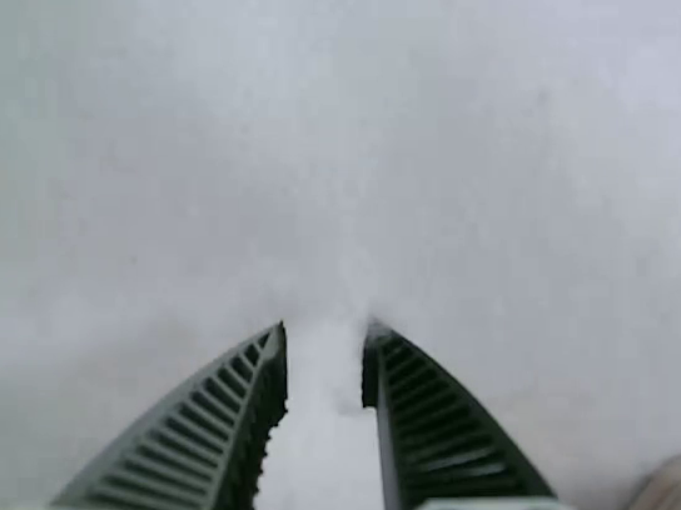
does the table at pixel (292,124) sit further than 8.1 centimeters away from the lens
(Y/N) Y
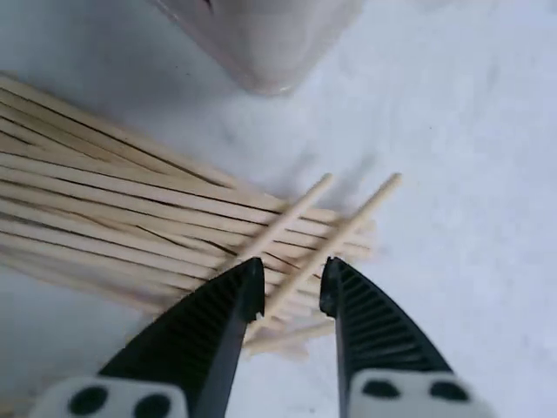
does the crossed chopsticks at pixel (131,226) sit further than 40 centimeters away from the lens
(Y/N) N
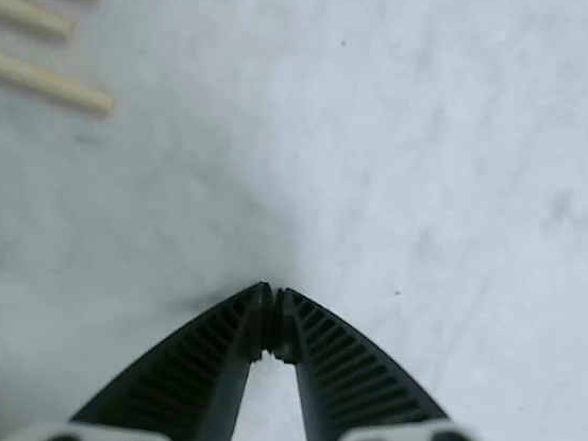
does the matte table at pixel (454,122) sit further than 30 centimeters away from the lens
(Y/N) N
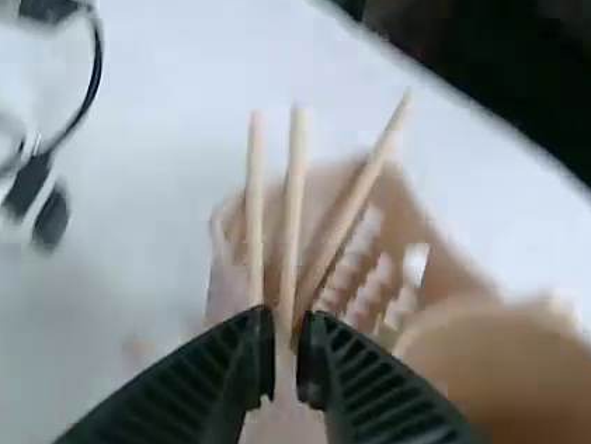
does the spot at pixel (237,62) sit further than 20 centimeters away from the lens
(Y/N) Y
